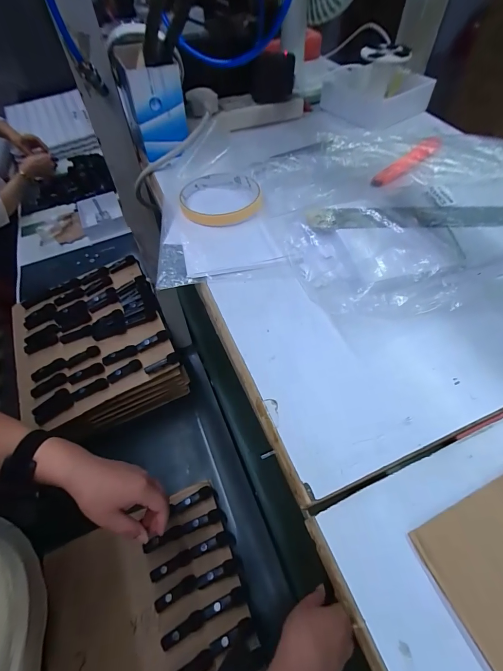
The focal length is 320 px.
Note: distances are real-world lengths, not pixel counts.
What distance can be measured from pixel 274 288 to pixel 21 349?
0.626 meters

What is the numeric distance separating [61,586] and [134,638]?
0.132m

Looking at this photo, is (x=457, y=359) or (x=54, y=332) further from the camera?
(x=54, y=332)

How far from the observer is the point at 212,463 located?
2.040 ft

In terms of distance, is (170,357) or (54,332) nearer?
(170,357)

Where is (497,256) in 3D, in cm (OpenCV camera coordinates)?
(20.4, -6.6, 26.4)

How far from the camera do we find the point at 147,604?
0.469 m

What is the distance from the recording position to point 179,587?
48.5 cm

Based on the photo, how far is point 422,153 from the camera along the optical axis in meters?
0.359

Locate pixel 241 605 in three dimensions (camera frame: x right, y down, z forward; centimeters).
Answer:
(-1.6, 40.3, 47.5)

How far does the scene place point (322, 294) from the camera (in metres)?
0.251

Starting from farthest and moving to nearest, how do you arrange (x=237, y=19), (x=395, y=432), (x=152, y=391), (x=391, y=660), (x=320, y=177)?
(x=152, y=391)
(x=237, y=19)
(x=320, y=177)
(x=395, y=432)
(x=391, y=660)

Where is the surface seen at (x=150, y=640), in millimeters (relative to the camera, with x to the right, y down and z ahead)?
(-145, 435, 455)

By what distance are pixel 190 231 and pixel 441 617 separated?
0.316m

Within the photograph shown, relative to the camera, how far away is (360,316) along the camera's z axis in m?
0.234

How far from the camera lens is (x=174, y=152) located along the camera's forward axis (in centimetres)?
36.9

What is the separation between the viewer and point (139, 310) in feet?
2.183

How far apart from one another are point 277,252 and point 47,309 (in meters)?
0.622

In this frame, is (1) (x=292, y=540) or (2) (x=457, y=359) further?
(1) (x=292, y=540)

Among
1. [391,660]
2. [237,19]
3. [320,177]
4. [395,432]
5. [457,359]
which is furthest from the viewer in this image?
[237,19]

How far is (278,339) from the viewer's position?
0.233 m

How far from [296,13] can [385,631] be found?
571 millimetres

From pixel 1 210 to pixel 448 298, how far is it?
126.6 centimetres
